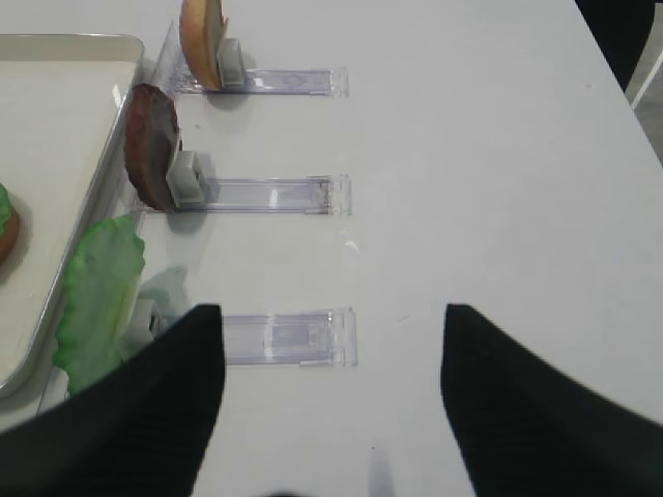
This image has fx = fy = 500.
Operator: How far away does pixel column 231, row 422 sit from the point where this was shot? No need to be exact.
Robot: Roughly 309 millimeters.
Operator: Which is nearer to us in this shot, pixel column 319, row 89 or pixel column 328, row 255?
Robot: Pixel column 328, row 255.
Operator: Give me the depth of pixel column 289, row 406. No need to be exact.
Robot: Roughly 315 millimeters.
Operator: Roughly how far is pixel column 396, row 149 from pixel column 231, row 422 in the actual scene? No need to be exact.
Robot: Roughly 264 millimeters.
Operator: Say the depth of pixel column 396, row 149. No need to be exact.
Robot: Roughly 450 millimeters.
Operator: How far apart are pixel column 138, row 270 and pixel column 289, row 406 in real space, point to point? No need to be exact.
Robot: Roughly 129 millimeters.
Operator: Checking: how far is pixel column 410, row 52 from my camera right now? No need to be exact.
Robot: Roughly 536 millimeters.
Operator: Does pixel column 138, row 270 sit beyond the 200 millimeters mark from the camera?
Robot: Yes.
